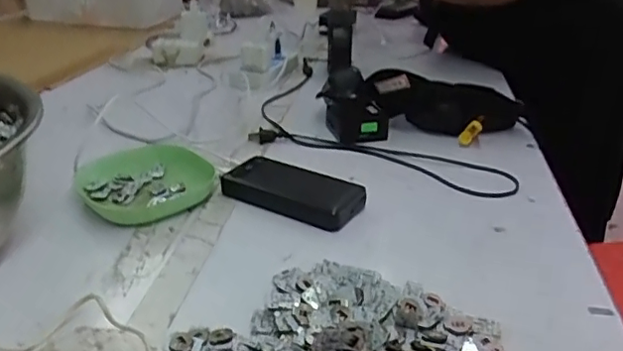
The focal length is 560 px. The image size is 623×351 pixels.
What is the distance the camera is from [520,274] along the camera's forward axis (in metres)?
0.63

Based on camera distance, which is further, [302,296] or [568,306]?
[568,306]

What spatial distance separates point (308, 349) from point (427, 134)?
1.626 ft

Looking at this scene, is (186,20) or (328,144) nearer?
(328,144)

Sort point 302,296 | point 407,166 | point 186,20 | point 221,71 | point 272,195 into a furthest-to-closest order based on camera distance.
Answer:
1. point 186,20
2. point 221,71
3. point 407,166
4. point 272,195
5. point 302,296

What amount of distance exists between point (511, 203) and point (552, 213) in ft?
0.15

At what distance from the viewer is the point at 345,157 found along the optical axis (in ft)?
2.51

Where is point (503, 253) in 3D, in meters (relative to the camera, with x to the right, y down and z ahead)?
(0.215, 0.087, 0.634)

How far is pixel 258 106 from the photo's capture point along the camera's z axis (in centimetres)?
89.5

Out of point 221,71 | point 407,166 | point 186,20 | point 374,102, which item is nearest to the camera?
point 407,166

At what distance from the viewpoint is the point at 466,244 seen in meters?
0.65

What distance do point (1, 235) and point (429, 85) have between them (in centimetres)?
57.9

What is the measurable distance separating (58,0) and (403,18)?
957 millimetres

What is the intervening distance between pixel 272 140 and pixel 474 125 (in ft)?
0.94

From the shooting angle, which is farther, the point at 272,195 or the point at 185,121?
the point at 185,121

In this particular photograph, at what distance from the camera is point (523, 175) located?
2.291ft

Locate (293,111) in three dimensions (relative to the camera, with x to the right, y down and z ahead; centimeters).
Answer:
(-2.9, -10.1, 89.4)

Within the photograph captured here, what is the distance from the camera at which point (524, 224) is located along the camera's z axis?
63.5 cm

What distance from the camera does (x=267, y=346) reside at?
42.2cm

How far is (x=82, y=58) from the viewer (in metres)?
1.29

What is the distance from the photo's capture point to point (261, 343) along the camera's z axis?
0.43 m

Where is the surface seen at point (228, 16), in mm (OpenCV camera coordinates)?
(-215, -414, 1467)

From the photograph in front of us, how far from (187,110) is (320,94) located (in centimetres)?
20.6
